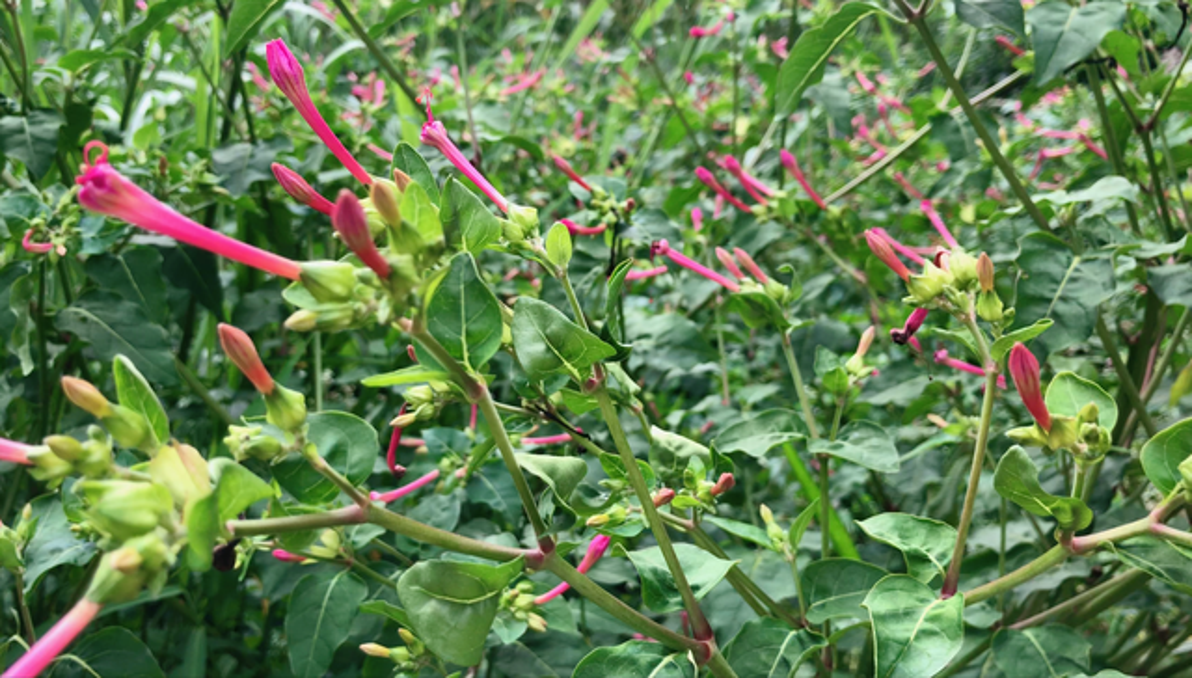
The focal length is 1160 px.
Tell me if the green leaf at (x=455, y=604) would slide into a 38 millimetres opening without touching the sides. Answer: Yep
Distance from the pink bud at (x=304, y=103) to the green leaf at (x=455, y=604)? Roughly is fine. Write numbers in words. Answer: One hundred one millimetres
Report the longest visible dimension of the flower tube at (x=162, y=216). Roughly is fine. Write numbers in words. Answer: Forty-one millimetres
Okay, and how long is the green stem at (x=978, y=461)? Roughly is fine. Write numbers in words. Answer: Sixty millimetres
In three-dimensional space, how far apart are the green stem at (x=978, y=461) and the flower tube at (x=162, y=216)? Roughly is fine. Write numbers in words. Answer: One hundred seventy-two millimetres
